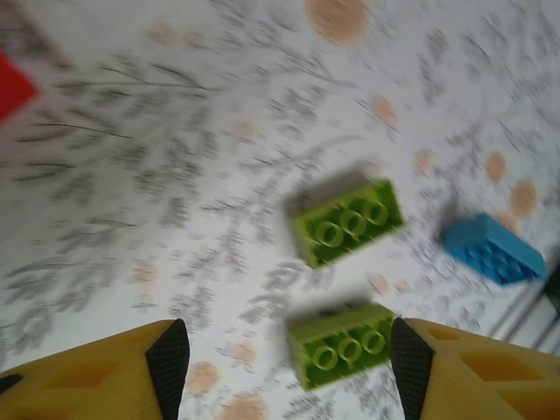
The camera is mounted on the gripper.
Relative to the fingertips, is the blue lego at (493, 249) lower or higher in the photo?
higher

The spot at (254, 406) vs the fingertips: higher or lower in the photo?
lower

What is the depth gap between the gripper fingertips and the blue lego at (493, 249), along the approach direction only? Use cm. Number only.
12.3

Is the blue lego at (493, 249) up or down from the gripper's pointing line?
down

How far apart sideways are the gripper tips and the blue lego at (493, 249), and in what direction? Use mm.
138 right

